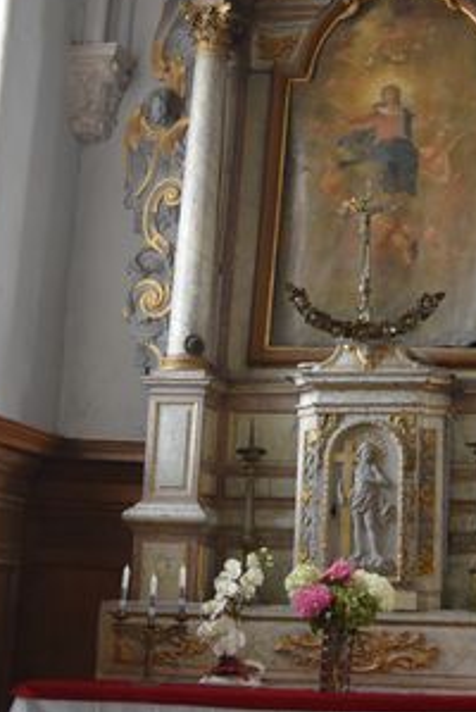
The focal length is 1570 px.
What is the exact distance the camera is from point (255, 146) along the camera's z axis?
9041 millimetres

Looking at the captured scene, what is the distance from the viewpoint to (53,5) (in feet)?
31.3

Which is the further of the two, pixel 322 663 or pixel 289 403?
pixel 289 403

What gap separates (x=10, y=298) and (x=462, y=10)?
3025mm

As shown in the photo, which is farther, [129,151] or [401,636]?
[129,151]

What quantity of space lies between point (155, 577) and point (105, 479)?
105 cm

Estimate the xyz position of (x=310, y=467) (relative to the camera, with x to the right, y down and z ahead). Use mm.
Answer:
(375, 575, 8126)

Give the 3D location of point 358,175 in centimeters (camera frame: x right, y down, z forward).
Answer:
(67, -101, 870)

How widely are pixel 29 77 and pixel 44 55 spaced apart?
0.85 feet

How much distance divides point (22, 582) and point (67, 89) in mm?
3000

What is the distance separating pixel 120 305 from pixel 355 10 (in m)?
2.26

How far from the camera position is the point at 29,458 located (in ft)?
29.0

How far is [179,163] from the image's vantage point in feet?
30.0

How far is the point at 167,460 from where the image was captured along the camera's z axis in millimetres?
8334

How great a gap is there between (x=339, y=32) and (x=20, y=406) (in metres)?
2.81

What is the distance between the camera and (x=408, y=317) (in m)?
8.13

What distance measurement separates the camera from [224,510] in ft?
28.0

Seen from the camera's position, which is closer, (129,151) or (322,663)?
(322,663)

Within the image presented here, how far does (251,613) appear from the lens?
788 centimetres

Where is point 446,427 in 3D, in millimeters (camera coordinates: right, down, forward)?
(1082, 371, 8141)

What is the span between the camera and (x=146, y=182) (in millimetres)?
9163
